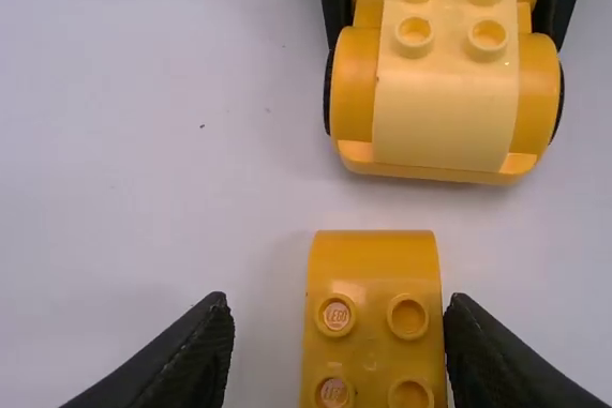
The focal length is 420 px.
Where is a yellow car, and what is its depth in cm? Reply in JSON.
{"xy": [445, 108], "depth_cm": 10.1}
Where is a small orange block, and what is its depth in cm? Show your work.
Location: (373, 262)
Endpoints: (304, 324), (443, 324)
Apparent size = 443 − 304 = 139 px
Actual size ≈ 3.0 cm
Distance from the camera = focal length × actual size ÷ apparent size = 420 × 3.0 ÷ 139 = 9.1 cm
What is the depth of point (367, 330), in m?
0.088
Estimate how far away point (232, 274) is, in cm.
12.4
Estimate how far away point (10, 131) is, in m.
0.153
